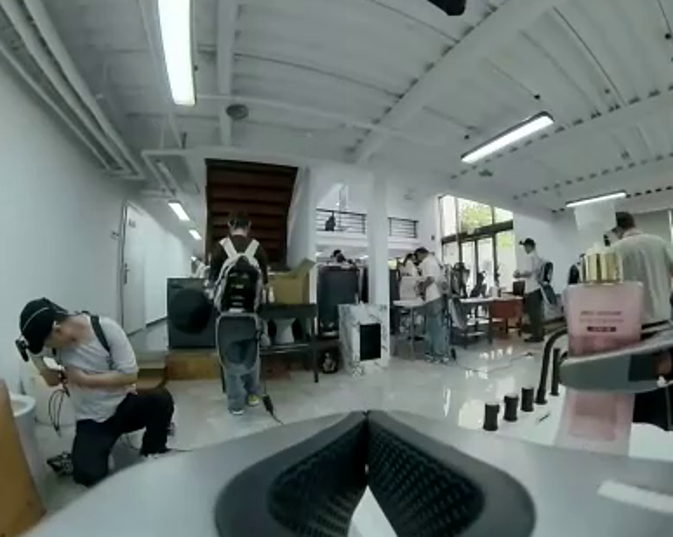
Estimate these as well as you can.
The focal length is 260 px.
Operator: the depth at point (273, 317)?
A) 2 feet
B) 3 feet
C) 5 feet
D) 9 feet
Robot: D
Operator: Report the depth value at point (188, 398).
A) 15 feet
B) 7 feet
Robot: B
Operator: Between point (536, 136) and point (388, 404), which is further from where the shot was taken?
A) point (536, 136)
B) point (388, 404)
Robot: A
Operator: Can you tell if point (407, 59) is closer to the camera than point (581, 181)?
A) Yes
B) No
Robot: A
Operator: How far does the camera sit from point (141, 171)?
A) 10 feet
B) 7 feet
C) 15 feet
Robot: A
